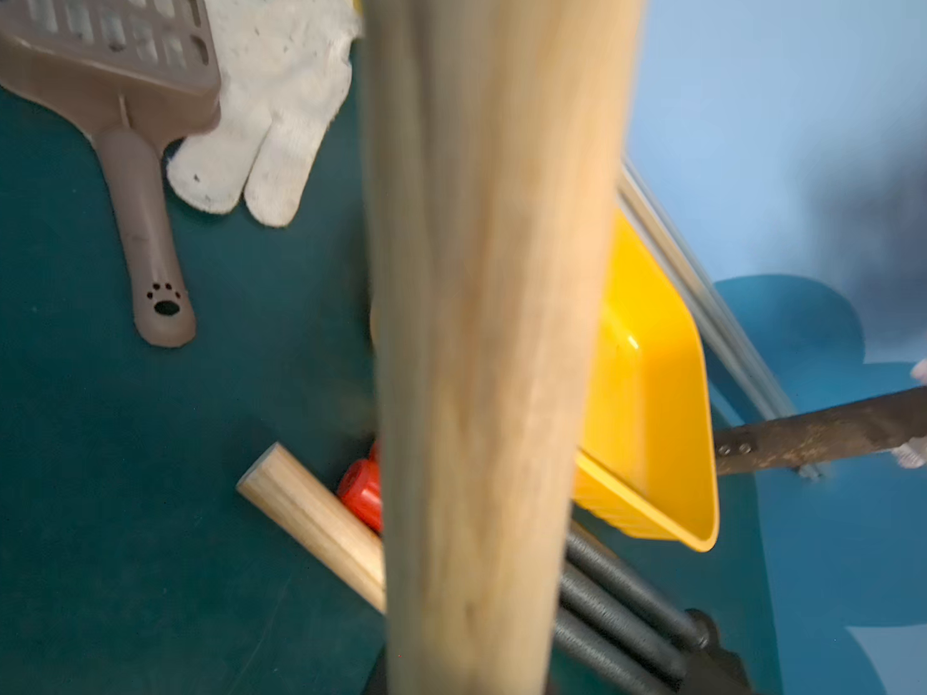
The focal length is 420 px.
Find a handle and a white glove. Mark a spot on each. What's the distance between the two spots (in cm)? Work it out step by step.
Handle: pixel (163, 315), depth: about 17.4 cm
White glove: pixel (284, 24), depth: about 24.5 cm
Gap across the image: about 17.2 cm
Depth gap = 24.5 - 17.4 = 7.1 cm
Distance = sqrt(gap across the image^2 + depth gap^2) = sqrt(17.2^2 + 7.1^2) = 18.6 cm
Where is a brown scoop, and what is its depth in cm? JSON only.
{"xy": [101, 47], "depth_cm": 16.4}
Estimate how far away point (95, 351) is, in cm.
16.0
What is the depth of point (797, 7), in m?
0.30
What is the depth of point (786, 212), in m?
0.41
